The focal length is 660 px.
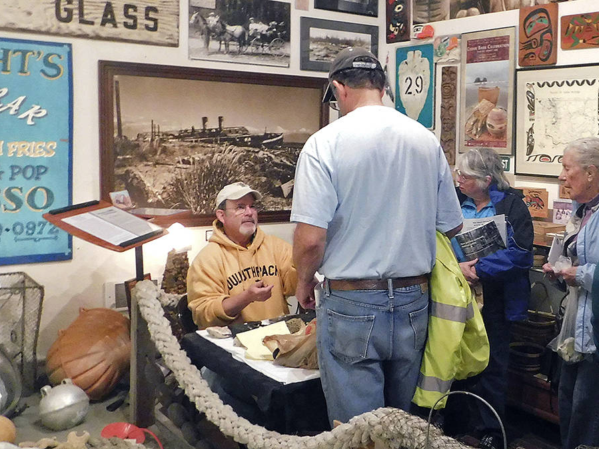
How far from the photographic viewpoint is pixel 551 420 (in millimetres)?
3819

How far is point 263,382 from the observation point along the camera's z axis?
2.58 meters

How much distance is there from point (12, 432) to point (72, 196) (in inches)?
59.9

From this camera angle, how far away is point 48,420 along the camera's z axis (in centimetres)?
351

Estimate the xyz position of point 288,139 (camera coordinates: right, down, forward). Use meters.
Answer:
(-0.09, -0.65, 5.06)

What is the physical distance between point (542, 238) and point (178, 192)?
2435mm

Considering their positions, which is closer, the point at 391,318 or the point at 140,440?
the point at 391,318

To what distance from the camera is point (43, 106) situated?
4.11 metres

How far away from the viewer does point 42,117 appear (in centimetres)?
411

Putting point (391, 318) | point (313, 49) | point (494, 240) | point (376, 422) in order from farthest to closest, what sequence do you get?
point (313, 49)
point (494, 240)
point (391, 318)
point (376, 422)

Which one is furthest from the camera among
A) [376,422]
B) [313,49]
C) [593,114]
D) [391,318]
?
[313,49]

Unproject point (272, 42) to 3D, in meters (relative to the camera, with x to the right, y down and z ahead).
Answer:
(-0.20, -1.36, 4.89)

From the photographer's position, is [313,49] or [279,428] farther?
[313,49]

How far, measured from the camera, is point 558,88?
4052 mm

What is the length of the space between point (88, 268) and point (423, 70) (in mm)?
2842

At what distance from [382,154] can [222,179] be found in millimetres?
2531

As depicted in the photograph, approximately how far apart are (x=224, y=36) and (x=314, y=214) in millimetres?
2733

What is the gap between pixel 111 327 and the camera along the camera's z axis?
13.3 ft

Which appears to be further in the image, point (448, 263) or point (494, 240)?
point (494, 240)

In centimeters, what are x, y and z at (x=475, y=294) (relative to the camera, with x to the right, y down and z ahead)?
(93, 37, 347)

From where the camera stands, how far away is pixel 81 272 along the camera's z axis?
14.2 feet

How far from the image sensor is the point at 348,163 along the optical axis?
2377mm

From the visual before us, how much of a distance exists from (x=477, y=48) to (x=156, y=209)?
98.4 inches
